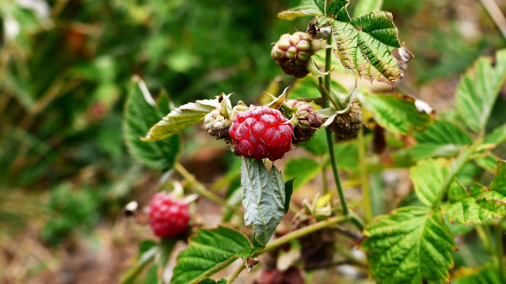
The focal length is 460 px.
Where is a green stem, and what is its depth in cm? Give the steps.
Position in the image: (329, 135)
Edges: (327, 40), (344, 214)
Apparent size = √((344 − 327)² + (214 − 40)²) = 175 px
Actual size ≈ 5.3 cm
Distance from the camera = focal length × actual size ÷ apparent size = 460 × 5.3 ÷ 175 = 13.9 cm
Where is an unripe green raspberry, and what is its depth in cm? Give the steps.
Position in the image: (293, 53)
Edges: (293, 75), (294, 33)
Apparent size = √((294 − 293)² + (75 − 33)²) = 42 px
Actual size ≈ 1.1 cm
Distance from the camera = focal length × actual size ÷ apparent size = 460 × 1.1 ÷ 42 = 12.0 cm
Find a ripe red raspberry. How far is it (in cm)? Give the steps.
Position in the image: (261, 133)
Edges: (229, 129), (291, 138)
Apparent size = √((291 − 229)² + (138 − 129)²) = 63 px
Actual size ≈ 1.7 cm
Distance from the camera = focal length × actual size ÷ apparent size = 460 × 1.7 ÷ 63 = 12.4 cm
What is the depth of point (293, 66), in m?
0.126
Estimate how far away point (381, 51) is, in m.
0.121
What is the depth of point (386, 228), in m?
0.152
